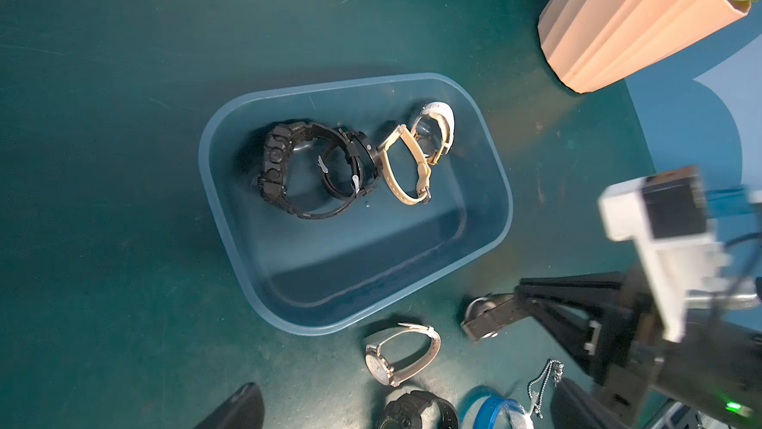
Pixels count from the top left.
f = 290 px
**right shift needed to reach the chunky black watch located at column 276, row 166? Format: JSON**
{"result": false}

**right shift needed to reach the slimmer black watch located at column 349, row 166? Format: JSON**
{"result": false}

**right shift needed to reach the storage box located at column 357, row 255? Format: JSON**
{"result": false}

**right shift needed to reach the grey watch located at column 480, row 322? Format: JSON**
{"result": true}

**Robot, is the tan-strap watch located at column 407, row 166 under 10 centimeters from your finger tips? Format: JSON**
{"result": false}

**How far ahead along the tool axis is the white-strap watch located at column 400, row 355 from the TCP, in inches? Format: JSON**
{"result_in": 4.9}

